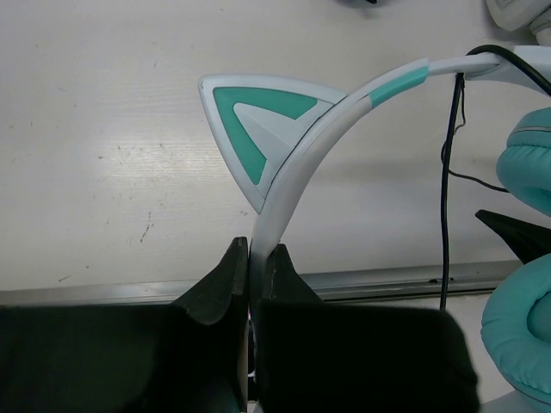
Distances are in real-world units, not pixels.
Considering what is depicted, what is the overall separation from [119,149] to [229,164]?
0.345 m

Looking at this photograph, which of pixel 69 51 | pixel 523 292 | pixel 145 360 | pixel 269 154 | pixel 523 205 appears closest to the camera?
pixel 145 360

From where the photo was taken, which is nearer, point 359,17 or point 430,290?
point 359,17

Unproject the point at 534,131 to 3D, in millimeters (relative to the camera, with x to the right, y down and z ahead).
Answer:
(105, -32, 136)

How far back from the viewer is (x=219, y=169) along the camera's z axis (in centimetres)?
42.6

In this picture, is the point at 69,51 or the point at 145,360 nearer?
the point at 145,360

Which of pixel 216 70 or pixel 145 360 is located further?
pixel 216 70

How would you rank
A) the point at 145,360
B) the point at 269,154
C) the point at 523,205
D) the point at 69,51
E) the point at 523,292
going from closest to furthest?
the point at 145,360 < the point at 269,154 < the point at 523,292 < the point at 69,51 < the point at 523,205

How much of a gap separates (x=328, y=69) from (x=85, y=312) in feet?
1.446

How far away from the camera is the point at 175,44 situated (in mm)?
412

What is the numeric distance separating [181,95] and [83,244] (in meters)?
0.224

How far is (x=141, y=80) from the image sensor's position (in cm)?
41.2

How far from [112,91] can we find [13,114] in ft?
0.399

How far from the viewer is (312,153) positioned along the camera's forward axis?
0.394ft

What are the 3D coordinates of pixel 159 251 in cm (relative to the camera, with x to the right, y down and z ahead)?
(-14.7, 5.3, 43.0)

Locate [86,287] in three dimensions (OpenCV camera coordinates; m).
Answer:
(-0.242, 0.100, 0.429)

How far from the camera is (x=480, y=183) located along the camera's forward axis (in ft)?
1.470

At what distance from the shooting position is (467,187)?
448 mm

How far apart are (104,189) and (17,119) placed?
0.434ft

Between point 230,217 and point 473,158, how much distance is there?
329mm

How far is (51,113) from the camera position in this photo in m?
0.408

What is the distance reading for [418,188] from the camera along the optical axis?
444 millimetres

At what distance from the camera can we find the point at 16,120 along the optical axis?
0.406 metres
